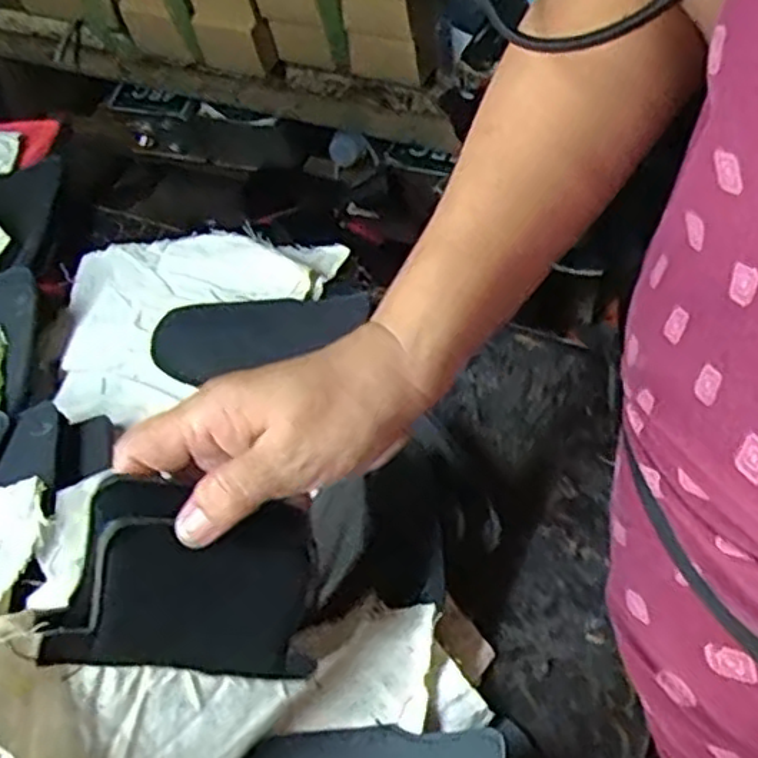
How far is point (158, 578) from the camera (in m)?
0.317
